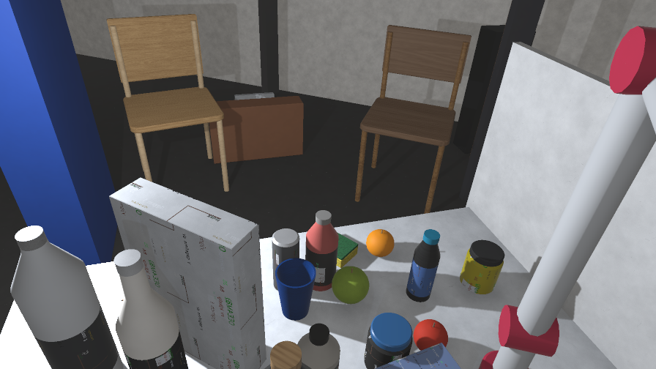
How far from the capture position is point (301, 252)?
969mm

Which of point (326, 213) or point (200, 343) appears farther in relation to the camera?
point (326, 213)

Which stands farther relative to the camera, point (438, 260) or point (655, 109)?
point (438, 260)

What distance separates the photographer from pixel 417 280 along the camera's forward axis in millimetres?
834

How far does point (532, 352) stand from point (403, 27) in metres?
1.86

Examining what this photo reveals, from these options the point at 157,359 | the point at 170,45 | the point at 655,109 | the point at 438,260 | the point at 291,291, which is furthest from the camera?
the point at 170,45

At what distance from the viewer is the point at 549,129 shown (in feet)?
2.77

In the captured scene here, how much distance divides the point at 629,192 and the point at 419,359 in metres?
0.44

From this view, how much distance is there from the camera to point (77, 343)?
1.955 ft

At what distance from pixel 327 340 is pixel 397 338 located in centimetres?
12.6

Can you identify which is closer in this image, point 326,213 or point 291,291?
point 291,291

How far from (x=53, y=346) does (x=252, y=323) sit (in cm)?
27.0

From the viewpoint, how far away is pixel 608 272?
0.75 metres

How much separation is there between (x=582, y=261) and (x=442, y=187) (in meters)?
2.00

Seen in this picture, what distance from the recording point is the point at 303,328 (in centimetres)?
79.9

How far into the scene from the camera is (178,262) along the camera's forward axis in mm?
606

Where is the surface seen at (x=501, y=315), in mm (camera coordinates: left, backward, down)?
(-276, -674, 208)

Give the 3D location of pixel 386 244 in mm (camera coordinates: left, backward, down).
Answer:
(-128, -934, 131)

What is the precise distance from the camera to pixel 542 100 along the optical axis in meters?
0.85

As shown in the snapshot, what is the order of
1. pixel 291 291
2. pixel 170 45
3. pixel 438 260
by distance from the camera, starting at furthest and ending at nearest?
pixel 170 45 > pixel 438 260 > pixel 291 291

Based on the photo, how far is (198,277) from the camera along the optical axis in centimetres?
60.0

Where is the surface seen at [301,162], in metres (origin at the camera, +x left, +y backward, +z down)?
(0.167, -2.655, -0.140)

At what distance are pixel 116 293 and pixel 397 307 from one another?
56.0cm
